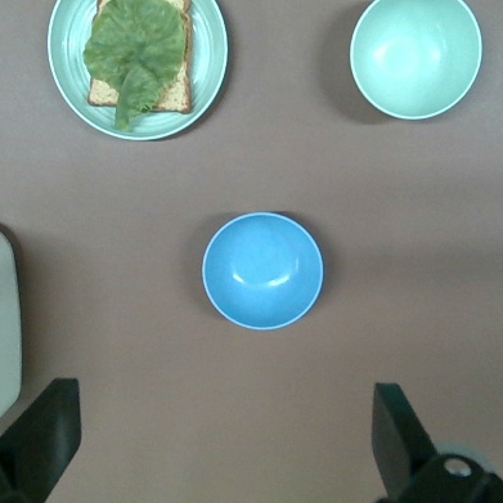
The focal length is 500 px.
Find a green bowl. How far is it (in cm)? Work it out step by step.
Position in the image: (416, 52)
Edge pixels: (350, 51), (481, 51)
Span in pixels = 481 - 350 = 131 px
True span: about 13.5 cm
Depth = focal length * true span / span in pixels = 500 * 13.5 / 131 = 51.5 cm
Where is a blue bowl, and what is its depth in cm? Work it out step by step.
Position in the image: (261, 260)
Edge pixels: (202, 271), (323, 271)
Span in pixels = 323 - 202 = 121 px
True span: about 13.7 cm
Depth = focal length * true span / span in pixels = 500 * 13.7 / 121 = 56.6 cm
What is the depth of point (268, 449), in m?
0.656
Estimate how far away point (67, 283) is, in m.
0.623
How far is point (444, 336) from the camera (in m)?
0.622
